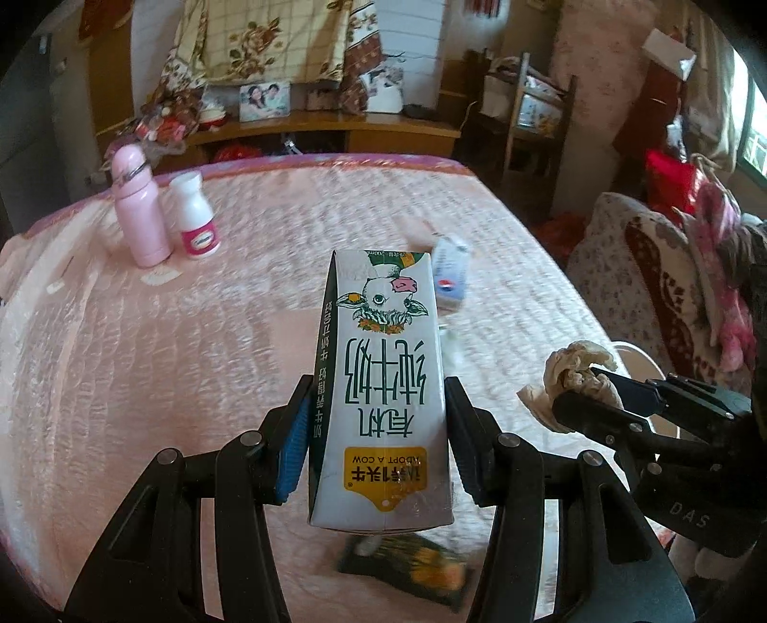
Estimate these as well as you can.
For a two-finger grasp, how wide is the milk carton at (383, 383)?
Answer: 4.4 centimetres
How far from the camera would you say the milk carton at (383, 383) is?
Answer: 10.0 centimetres
